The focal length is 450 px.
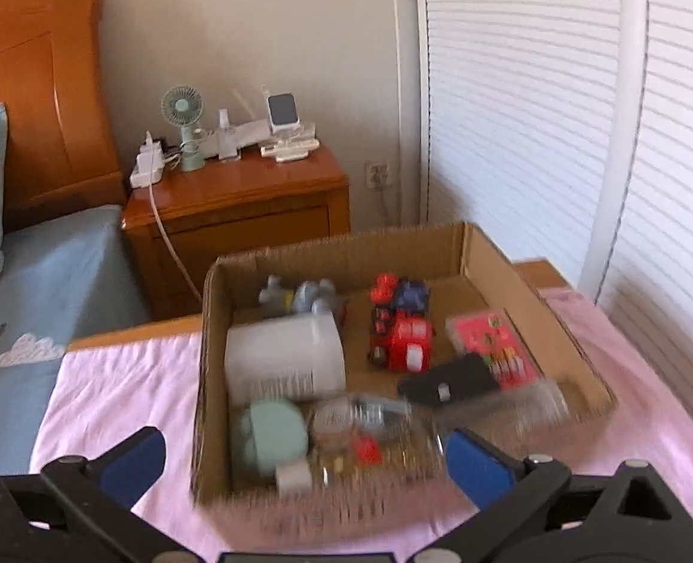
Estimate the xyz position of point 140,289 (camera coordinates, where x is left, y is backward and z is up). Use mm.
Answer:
(447, -898, -10)

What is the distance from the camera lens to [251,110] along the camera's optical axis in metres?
1.13

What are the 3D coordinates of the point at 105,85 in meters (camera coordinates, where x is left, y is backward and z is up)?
(0.606, -0.955, 0.528)

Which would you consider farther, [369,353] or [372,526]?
[369,353]

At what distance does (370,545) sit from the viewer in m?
0.24

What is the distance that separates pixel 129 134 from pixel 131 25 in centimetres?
30.2

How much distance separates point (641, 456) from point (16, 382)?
709 mm

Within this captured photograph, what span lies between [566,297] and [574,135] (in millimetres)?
382

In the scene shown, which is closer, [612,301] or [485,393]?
[485,393]

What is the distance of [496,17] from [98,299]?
933 mm

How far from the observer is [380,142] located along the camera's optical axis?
1.30 meters

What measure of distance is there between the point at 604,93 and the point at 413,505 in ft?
2.09

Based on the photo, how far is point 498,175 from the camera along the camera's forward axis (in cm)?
94.4

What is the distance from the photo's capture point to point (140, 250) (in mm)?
848

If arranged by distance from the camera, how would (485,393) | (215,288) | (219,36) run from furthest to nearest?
1. (219,36)
2. (215,288)
3. (485,393)

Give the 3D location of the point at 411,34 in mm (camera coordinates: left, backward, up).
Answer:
(-194, -1112, 698)

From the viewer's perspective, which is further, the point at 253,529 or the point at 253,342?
the point at 253,342

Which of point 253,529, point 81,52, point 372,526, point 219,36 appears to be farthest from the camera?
point 219,36

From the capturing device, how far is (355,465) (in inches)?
9.00

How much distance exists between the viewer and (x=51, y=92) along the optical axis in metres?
0.79

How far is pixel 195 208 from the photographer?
83.5 cm

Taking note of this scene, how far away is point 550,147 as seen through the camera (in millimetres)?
735

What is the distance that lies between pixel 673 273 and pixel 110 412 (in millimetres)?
669
